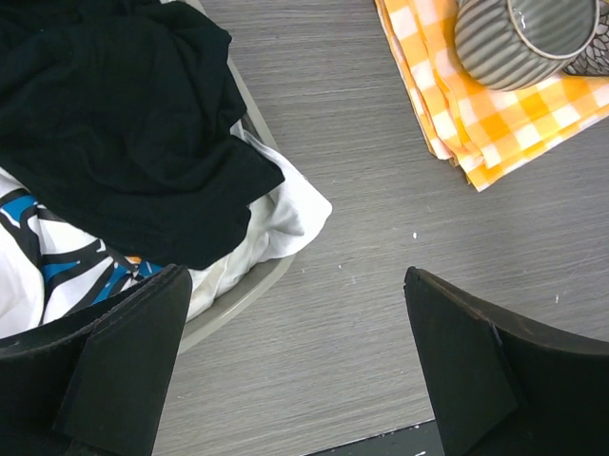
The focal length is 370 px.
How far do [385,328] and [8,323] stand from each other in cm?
29.2

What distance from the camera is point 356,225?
0.346 meters

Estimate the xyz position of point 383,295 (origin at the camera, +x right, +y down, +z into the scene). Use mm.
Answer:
(74, 63, 356)

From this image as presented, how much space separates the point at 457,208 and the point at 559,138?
12.8 cm

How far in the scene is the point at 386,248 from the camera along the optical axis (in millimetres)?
354

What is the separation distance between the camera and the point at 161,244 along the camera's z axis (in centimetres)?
21.4

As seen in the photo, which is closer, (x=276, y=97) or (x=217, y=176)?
(x=217, y=176)

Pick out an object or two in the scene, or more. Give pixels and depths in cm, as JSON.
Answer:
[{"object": "grey basket", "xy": [238, 294], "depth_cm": 27.3}, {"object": "crumpled black t-shirt", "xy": [124, 132], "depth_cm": 24.7}]

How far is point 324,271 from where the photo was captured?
34.2 cm

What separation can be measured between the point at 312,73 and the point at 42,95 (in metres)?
0.205

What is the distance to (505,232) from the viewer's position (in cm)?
38.2

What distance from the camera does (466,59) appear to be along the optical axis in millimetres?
331

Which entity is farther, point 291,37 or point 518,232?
point 518,232

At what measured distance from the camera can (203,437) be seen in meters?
0.326

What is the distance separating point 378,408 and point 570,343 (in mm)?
326

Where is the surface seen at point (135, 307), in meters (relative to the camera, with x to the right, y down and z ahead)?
(-0.046, 0.021, 0.101)

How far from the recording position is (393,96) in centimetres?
34.7

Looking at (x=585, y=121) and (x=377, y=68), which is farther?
(x=585, y=121)
